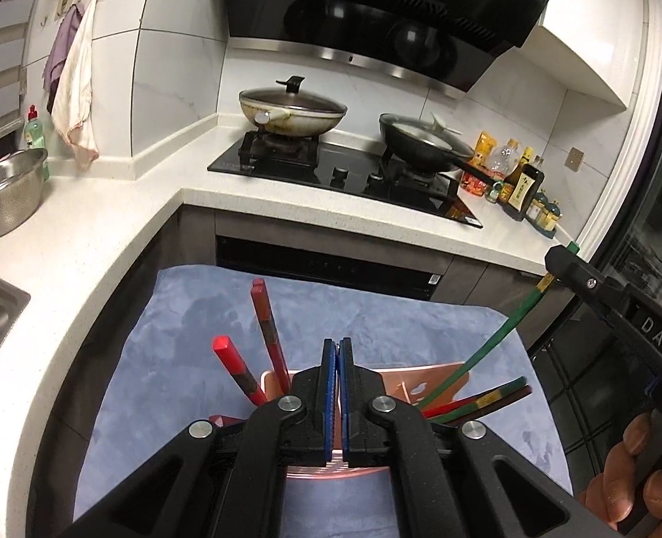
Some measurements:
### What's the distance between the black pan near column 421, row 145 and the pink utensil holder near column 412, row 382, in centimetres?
I get 66.8 cm.

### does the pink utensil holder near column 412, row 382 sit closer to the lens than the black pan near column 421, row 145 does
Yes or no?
yes

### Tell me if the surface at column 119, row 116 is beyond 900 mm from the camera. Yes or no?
no

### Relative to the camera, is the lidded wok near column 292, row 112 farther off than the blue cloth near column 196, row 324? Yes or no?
yes

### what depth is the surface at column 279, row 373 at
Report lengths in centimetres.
19.6 cm from the camera.

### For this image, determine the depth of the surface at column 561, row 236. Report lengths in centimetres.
It's about 90.5 cm away.

